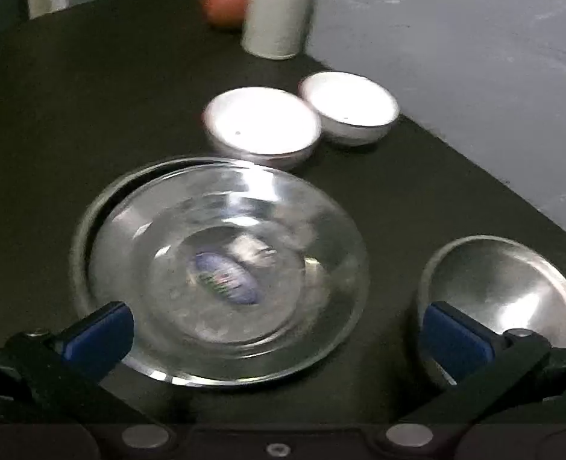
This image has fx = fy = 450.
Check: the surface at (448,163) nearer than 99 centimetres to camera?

yes

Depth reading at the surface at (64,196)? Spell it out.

thirty centimetres

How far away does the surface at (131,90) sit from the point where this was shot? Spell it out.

thirty-nine centimetres

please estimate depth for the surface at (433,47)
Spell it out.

thirty-eight centimetres

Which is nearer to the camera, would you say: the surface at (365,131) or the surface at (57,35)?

the surface at (365,131)

